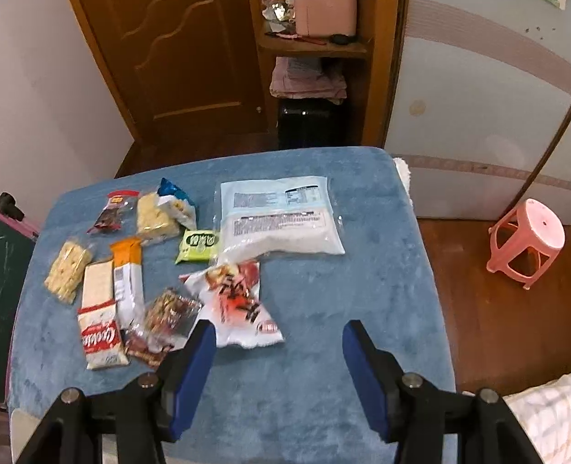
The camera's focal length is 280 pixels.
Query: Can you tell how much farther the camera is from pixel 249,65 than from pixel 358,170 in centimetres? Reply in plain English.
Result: Around 79.8cm deeper.
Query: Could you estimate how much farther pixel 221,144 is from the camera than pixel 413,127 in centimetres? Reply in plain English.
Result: Roughly 74.3cm farther from the camera.
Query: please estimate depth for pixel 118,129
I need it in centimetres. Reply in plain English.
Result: Around 134.8cm.
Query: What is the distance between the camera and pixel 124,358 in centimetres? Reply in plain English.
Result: Close to 26.8cm.
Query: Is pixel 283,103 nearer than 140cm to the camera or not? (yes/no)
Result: Yes
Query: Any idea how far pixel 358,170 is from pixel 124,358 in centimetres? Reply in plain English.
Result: ~41.2cm
